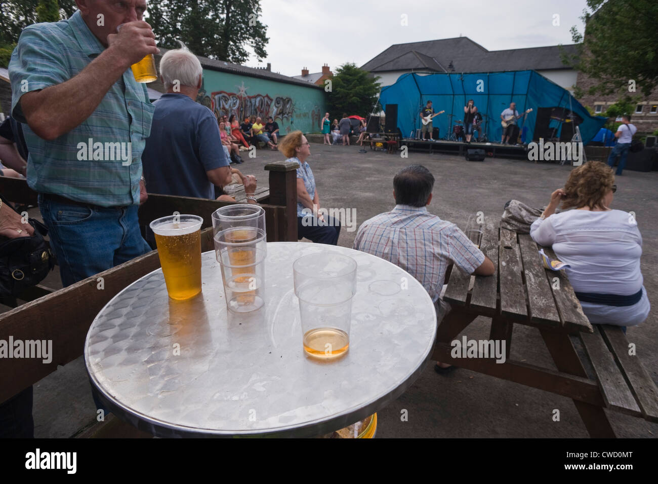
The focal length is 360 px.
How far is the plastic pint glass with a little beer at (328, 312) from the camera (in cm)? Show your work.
Edges: (324, 251), (324, 360)
True size: about 27.9 cm
Apparent size = 360 - 251 = 109 px
Depth = focal length * true size / apparent size = 360 * 27.9 / 109 = 92.1 cm
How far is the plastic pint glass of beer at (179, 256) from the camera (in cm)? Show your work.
Edges: (174, 213), (197, 295)
True size: about 26.1 cm
Apparent size = sqrt((197 - 174)^2 + (295 - 213)^2) = 85 px
Depth = focal length * true size / apparent size = 360 * 26.1 / 85 = 110.5 cm
